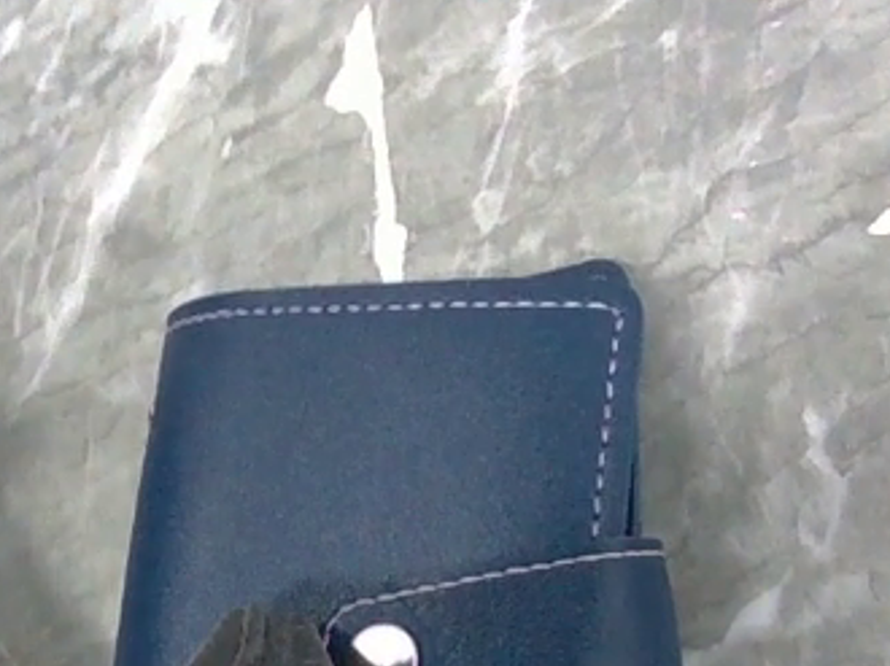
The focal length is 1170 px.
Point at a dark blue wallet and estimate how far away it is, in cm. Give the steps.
Position in the image: (395, 459)
Endpoints: (125, 577), (661, 550)
Span in pixels = √((661 − 125)² + (577 − 550)²) = 537 px
Actual span ≈ 7.0 cm
Depth = focal length × actual span ÷ span in pixels = 1170 × 7.0 ÷ 537 = 15.3 cm
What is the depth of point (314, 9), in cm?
20.2
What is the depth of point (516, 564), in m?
0.139
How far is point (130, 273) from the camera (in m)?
0.201
